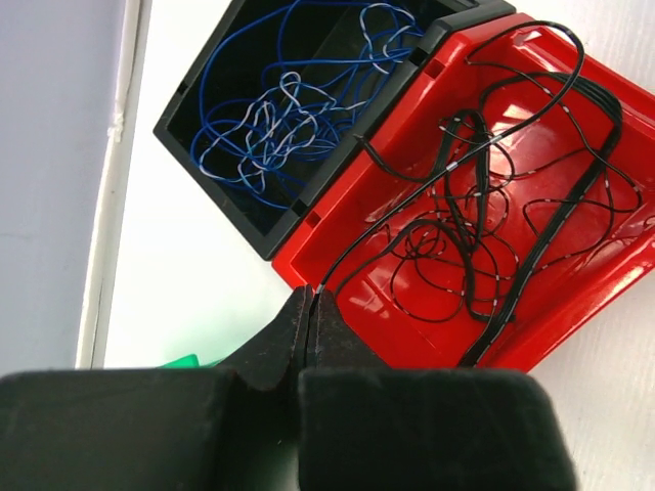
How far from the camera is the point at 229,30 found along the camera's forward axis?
0.742 feet

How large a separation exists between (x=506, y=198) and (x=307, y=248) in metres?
0.119

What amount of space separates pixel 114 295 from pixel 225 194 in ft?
0.733

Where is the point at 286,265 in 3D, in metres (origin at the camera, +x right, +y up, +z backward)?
(-0.023, -0.007, -0.207)

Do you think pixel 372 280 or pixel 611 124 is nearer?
pixel 611 124

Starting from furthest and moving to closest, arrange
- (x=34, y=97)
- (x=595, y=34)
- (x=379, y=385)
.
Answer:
(x=34, y=97)
(x=595, y=34)
(x=379, y=385)

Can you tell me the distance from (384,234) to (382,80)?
0.334 ft

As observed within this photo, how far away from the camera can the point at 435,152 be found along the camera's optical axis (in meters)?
0.215

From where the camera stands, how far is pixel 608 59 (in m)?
0.214

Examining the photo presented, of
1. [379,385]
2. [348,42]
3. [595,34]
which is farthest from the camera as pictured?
[348,42]

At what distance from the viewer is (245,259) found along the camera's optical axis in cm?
31.3

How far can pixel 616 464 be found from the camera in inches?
8.33

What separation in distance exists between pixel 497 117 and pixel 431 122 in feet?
0.183

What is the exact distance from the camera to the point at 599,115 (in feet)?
0.586

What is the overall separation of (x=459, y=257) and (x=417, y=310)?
0.040m

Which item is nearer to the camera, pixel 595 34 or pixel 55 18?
pixel 595 34

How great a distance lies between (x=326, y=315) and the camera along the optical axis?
11.1cm

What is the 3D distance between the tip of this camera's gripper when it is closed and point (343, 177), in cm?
6.9

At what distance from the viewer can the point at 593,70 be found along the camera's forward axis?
185 millimetres

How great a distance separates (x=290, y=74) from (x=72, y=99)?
0.251 meters

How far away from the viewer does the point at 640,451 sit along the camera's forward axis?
20.7cm

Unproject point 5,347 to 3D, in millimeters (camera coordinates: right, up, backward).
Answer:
(-286, -85, -348)

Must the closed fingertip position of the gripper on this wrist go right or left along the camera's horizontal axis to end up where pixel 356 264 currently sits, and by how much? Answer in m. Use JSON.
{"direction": "right", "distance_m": 0.021}

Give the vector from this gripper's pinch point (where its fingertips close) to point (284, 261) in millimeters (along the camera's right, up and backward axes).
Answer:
(-18, 11, -58)

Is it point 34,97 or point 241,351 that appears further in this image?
point 34,97

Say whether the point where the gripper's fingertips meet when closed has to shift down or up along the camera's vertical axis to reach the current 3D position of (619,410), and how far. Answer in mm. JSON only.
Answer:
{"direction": "down", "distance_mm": 69}

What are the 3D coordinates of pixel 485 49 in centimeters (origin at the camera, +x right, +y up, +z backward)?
(7.2, 9.3, -18.3)
